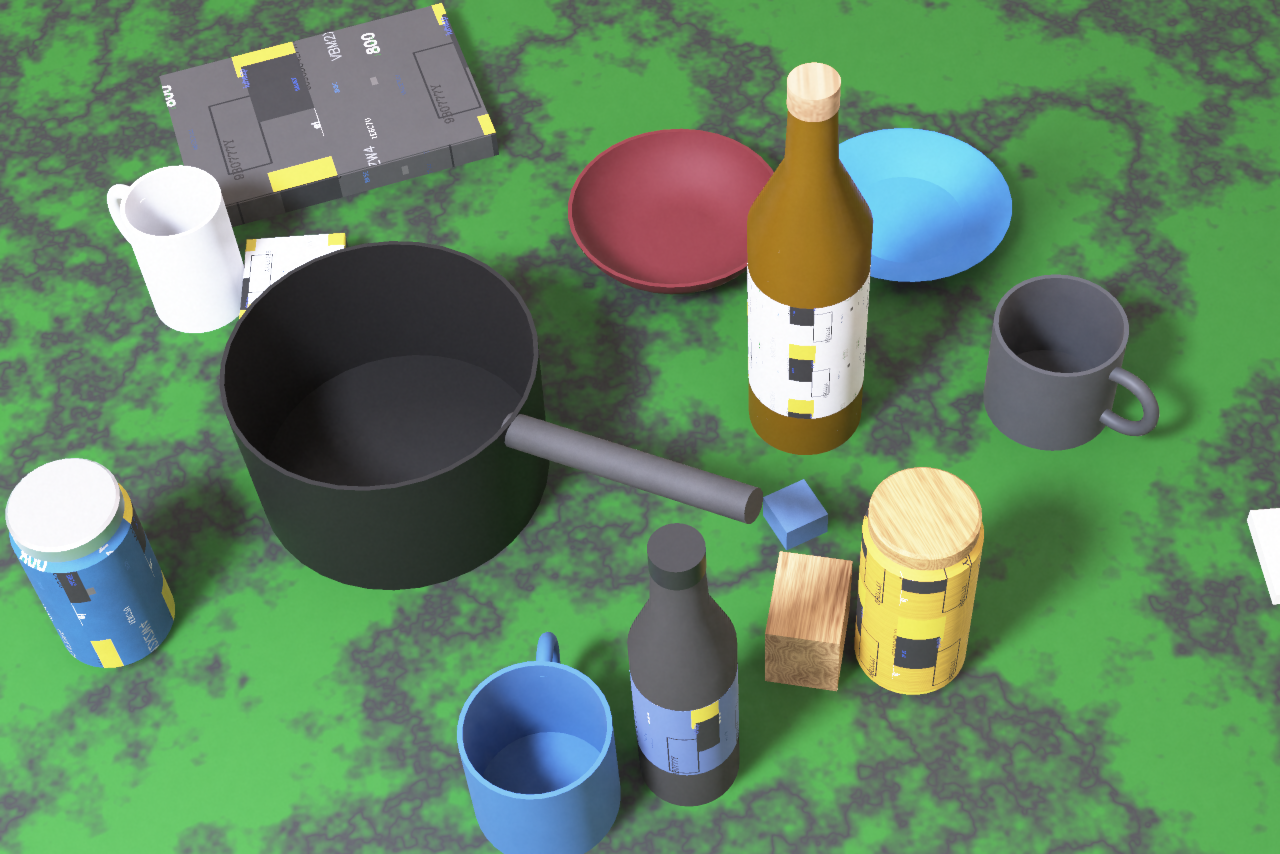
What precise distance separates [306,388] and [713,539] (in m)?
0.304

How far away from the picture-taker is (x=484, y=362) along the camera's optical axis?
4.540ft

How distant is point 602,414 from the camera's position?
4.485 ft

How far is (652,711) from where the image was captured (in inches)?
43.63

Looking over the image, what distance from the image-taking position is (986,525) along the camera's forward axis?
129.7cm

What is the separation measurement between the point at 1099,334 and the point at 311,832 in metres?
0.602

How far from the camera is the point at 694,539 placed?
1024 millimetres

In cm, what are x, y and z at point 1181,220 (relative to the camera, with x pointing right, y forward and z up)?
(39.0, 144.7, 14.9)

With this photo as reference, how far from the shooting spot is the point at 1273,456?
4.327 ft

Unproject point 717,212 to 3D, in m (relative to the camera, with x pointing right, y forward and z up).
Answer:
(0.057, 1.468, 0.157)

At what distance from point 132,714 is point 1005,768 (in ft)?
1.751

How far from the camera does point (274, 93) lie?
1540 mm

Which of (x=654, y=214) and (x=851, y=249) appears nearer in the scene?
(x=851, y=249)

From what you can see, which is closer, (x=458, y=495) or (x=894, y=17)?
(x=458, y=495)

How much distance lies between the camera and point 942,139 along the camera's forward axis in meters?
1.479

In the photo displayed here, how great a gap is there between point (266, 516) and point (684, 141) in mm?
414

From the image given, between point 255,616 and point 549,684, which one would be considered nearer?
point 549,684
